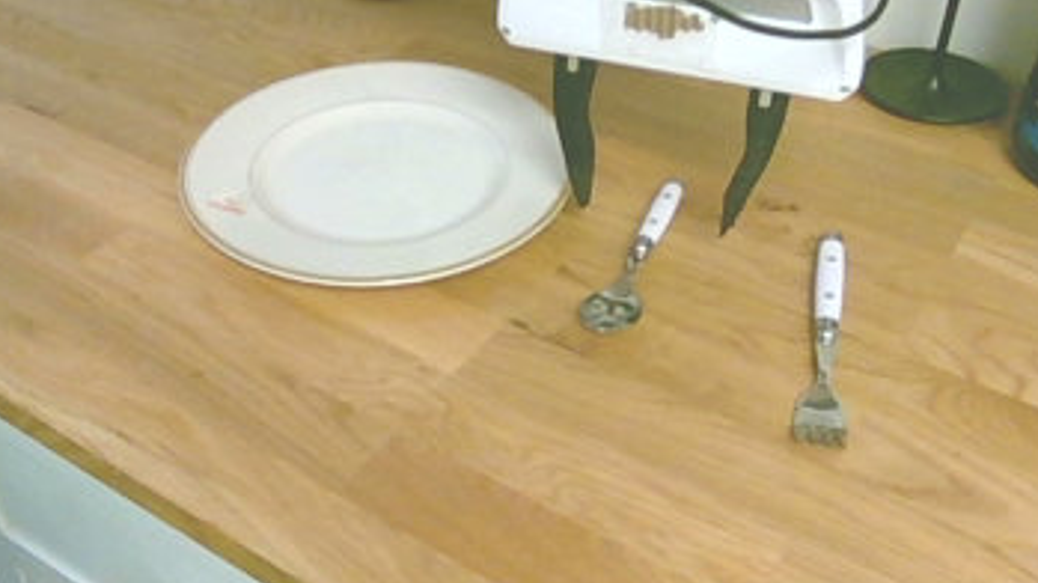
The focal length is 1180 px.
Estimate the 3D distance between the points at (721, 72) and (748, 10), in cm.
3.7
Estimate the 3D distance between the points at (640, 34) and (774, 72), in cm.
7.3
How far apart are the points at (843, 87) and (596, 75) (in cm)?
13.4
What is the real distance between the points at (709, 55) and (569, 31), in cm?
7.7
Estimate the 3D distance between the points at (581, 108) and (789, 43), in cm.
12.7
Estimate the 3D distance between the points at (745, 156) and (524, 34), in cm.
13.8
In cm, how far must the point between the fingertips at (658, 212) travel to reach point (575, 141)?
6.6
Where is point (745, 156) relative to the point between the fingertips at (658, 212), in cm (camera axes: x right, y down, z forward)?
3.9, -2.9, -5.3
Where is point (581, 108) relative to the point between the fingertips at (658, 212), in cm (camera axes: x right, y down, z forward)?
-4.8, -5.8, -2.7
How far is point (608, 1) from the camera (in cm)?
62.2
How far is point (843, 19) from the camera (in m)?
0.57
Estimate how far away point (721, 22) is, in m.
0.60
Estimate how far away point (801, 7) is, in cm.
58.5
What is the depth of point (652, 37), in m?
0.62
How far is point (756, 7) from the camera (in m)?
0.59
